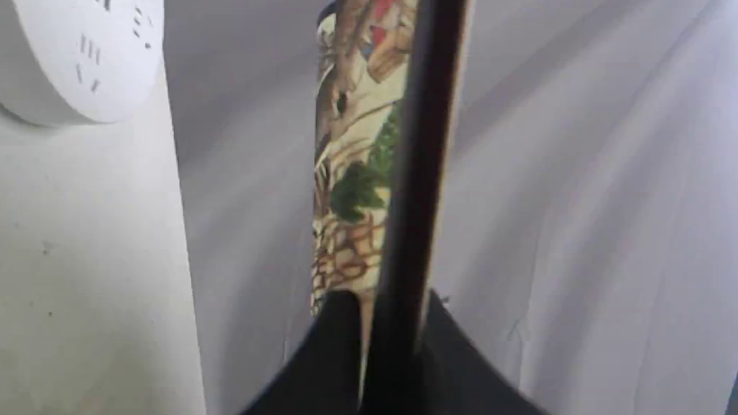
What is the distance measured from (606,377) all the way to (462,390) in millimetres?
1441

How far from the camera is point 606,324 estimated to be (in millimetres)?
1356

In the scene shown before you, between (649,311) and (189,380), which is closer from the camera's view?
(189,380)

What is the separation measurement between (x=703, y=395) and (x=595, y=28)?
32.67 inches

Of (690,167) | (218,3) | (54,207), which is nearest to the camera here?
(54,207)

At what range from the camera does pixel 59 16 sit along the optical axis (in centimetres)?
25.8

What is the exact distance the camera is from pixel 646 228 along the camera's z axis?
129.3 centimetres

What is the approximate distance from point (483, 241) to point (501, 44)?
1.293 feet

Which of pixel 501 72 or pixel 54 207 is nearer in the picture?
pixel 54 207

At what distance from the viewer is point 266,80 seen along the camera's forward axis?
114.7 cm

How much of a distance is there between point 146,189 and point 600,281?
1.111m

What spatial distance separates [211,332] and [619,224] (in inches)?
33.97

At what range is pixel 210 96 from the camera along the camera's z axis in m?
1.152

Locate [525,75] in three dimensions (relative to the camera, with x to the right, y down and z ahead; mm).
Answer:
(295, -250, 1214)

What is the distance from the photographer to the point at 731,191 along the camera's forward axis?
1.280 m

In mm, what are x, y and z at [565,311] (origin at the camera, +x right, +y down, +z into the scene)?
(405, 214, 1352)

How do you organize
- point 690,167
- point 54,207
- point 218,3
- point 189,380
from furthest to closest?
point 690,167 → point 218,3 → point 189,380 → point 54,207

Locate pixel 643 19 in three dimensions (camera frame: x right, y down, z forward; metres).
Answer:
(0.501, -0.345, 1.179)

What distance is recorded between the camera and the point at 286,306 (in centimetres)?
135.2

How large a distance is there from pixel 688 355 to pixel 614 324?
181 millimetres

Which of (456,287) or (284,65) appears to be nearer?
(284,65)

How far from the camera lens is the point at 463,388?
0.083 m

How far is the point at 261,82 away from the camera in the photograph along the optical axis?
1.147 meters
